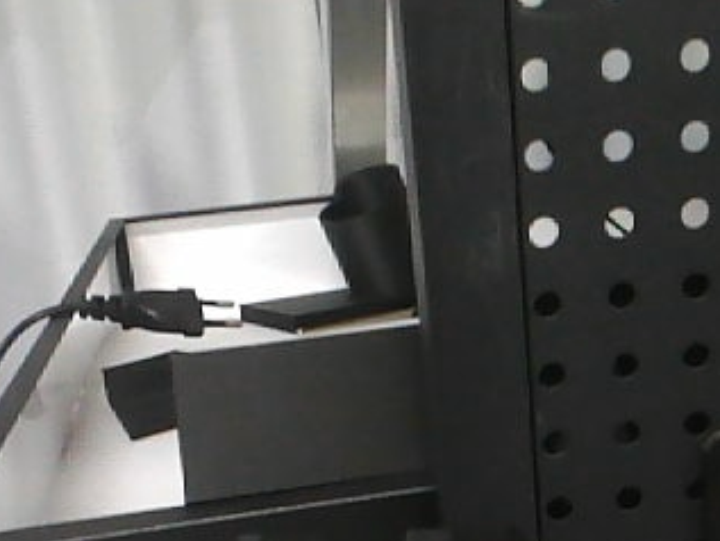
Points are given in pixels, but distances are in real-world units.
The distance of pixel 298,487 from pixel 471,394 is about 2.6 inches.
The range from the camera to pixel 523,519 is 9.8 inches.
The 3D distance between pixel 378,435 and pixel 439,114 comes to 3.9 inches.
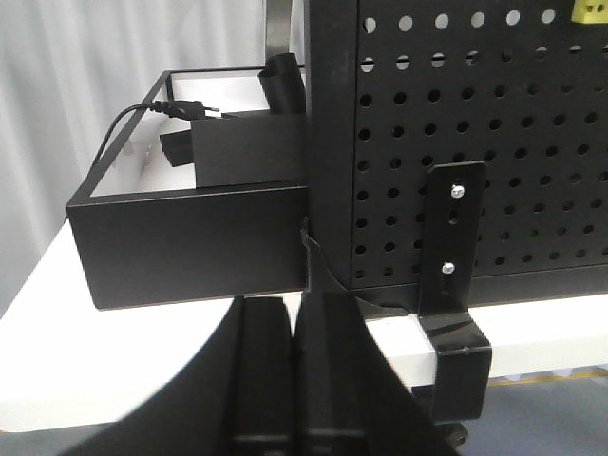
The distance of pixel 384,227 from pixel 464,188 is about 1.8 inches.
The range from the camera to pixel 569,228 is 10.2 inches.
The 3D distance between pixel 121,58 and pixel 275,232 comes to 31.0 inches.
